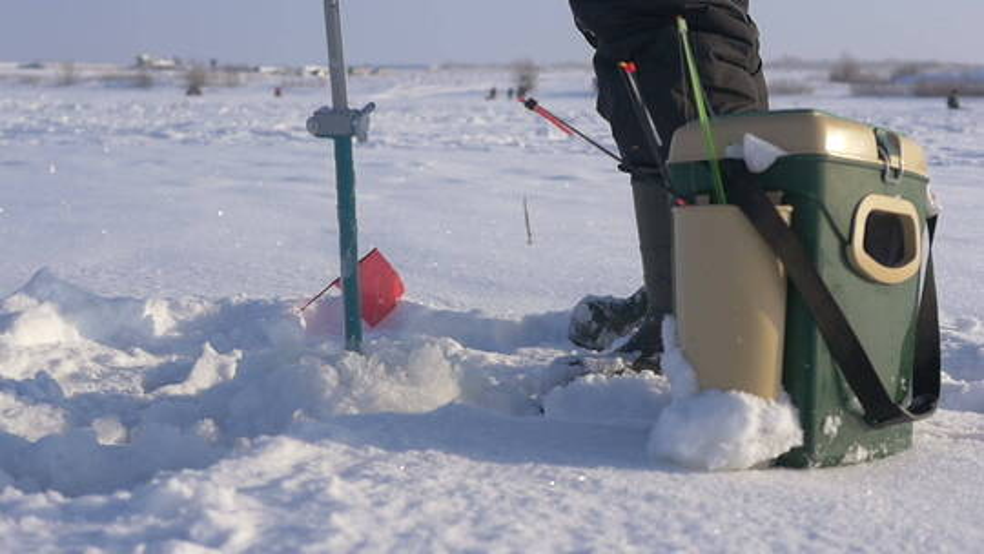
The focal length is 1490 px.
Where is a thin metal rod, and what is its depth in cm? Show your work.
Pixel: (565, 126)
Edge pixels: (520, 99), (620, 161)
Apparent size = sqrt((620 - 520)**2 + (161 - 99)**2) = 118 px
Actual size ~ 16.2 cm
Depth = focal length * actual size / apparent size = 1490 * 16.2 / 118 = 204.6 cm
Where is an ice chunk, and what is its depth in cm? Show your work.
Pixel: (755, 153)
Edge pixels: (726, 150), (788, 153)
Apparent size = sqrt((788 - 726)**2 + (153 - 150)**2) = 62 px
Actual size ~ 7.0 cm
Depth = focal length * actual size / apparent size = 1490 * 7.0 / 62 = 168.2 cm
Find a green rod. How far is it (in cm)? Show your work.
Pixel: (702, 113)
Edge pixels: (680, 17), (722, 203)
Apparent size = sqrt((722 - 680)**2 + (203 - 17)**2) = 191 px
Actual size ~ 22.2 cm
Depth = focal length * actual size / apparent size = 1490 * 22.2 / 191 = 173.2 cm
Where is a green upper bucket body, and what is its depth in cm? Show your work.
Pixel: (830, 237)
Edge pixels: (800, 110), (873, 456)
Apparent size = sqrt((873 - 800)**2 + (456 - 110)**2) = 354 px
Actual size ~ 40.8 cm
Depth = focal length * actual size / apparent size = 1490 * 40.8 / 354 = 171.7 cm
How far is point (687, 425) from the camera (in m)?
1.685
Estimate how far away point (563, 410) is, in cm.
196.8
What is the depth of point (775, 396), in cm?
170.9
